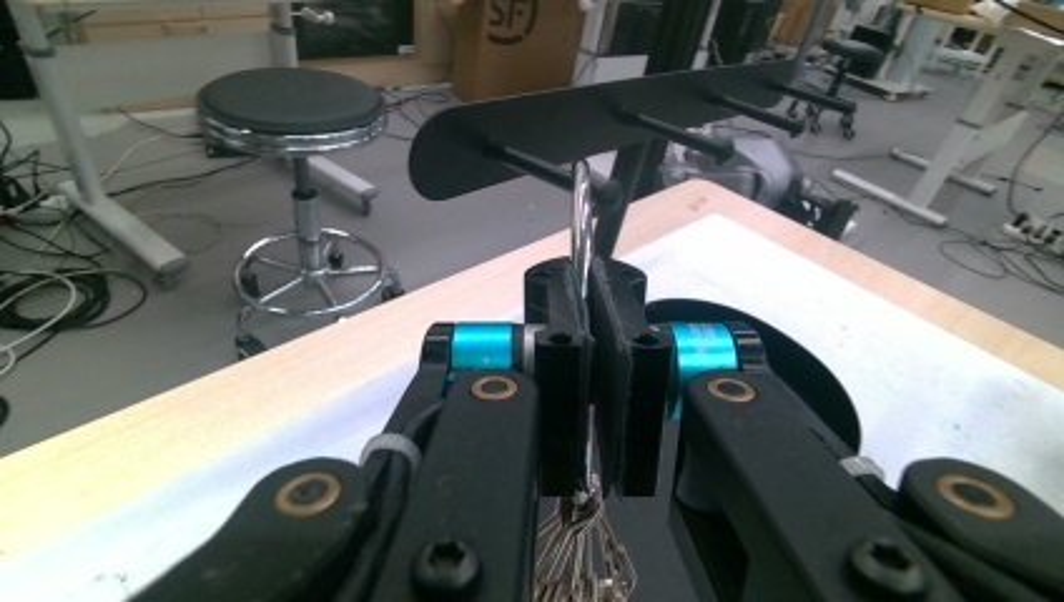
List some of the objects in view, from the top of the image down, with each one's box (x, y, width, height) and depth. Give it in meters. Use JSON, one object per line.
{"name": "cardboard box", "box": [452, 0, 133, 100], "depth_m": 2.274}
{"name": "white desk", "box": [8, 0, 368, 283], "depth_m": 1.336}
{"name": "white desk", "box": [833, 30, 231, 196], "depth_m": 2.124}
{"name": "black round stool", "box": [788, 38, 95, 102], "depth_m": 2.900}
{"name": "black round stool", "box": [198, 68, 204, 256], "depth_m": 0.881}
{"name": "white desk", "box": [0, 181, 1064, 418], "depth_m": 0.241}

